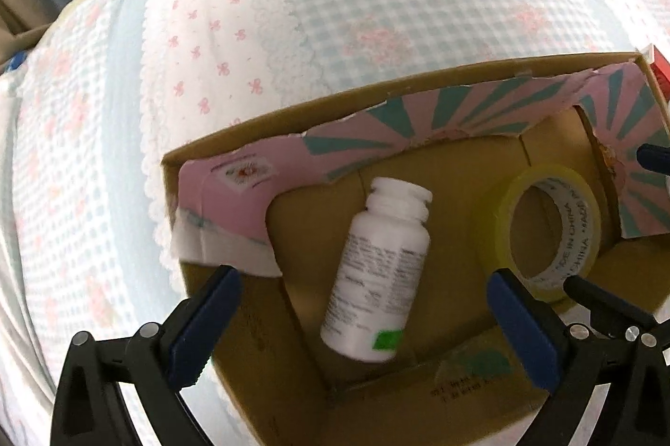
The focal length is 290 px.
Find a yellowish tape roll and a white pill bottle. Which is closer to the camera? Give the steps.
Yellowish tape roll: at (581, 243), depth ≈ 17.5 cm
White pill bottle: at (380, 271), depth ≈ 15.3 cm
Depths: 15.3 < 17.5
Closer to the camera: white pill bottle
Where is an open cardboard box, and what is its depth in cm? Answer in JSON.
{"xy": [413, 417], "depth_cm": 12.2}
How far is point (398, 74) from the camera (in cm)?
21.7
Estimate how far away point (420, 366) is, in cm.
17.4
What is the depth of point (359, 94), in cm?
11.6
